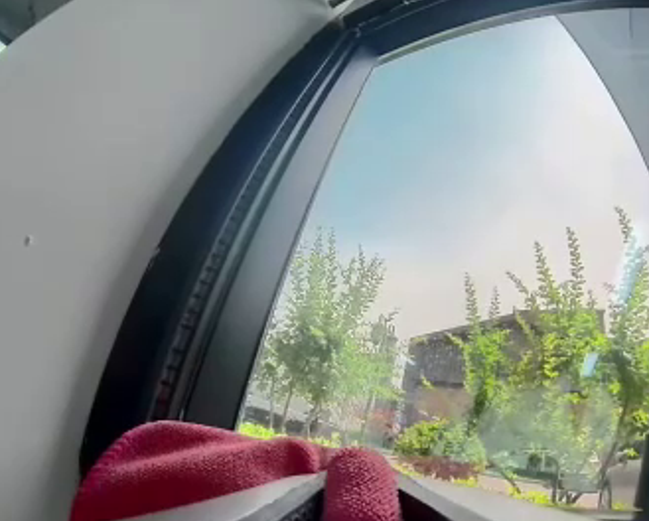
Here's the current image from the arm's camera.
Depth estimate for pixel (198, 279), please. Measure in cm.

26.5 centimetres

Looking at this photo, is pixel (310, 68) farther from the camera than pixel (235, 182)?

Yes

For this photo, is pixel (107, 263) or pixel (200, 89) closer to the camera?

Pixel (107, 263)

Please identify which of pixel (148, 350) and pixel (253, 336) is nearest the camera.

Pixel (148, 350)

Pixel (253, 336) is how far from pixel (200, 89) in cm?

29.4 centimetres

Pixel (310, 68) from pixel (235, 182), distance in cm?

26.7 centimetres

